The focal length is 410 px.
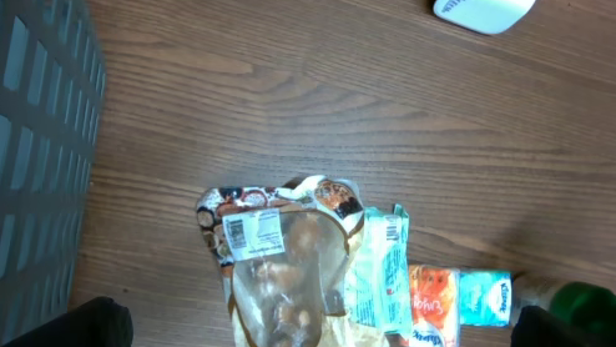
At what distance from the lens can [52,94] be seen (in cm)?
20.6

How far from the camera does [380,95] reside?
415mm

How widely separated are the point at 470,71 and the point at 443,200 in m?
0.146

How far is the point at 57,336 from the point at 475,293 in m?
0.392

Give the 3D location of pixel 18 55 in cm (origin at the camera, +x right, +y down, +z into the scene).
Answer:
(-11.1, -4.5, 15.7)

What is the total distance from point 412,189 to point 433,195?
25mm

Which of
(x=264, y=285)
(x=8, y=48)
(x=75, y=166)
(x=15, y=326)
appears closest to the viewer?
(x=8, y=48)

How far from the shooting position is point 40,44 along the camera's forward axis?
17.9 centimetres

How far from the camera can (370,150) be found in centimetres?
40.7

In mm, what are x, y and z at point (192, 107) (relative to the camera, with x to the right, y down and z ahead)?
(-104, -59, 371)

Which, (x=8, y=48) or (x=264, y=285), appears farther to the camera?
(x=264, y=285)

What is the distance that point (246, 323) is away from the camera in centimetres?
34.7

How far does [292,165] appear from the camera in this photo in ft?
1.271

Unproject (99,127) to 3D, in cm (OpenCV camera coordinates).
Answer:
(-17.9, -3.9, 35.2)

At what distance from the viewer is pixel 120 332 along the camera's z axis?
97 millimetres

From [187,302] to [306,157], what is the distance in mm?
169

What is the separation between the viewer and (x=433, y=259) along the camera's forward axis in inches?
16.23

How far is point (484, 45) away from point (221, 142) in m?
0.309

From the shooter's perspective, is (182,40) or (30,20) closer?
(30,20)

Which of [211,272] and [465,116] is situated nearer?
[211,272]

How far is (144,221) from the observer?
353 mm

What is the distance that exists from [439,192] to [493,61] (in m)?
0.164

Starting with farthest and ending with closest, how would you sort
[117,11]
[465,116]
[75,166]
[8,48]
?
[465,116], [117,11], [75,166], [8,48]
